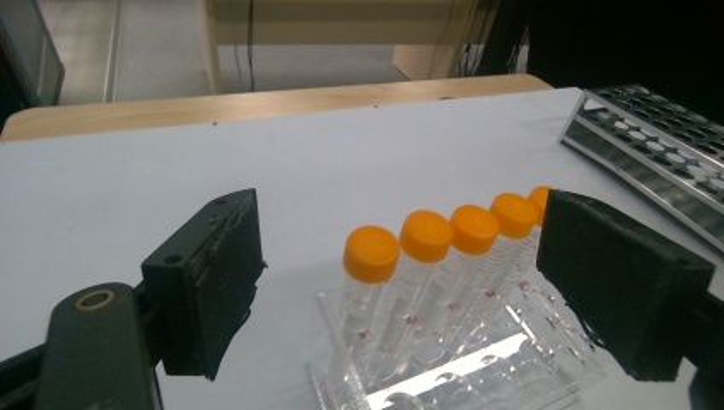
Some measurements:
The spot at (618,386): less than 10 centimetres from camera? Yes or no? no
depth check: the spot at (608,166) vs the tubes at pixel (444,233), which is farther It would be the spot at (608,166).
Let me know the depth of the spot at (356,342). Report lengths in centimeters. Looks like 17 centimetres.
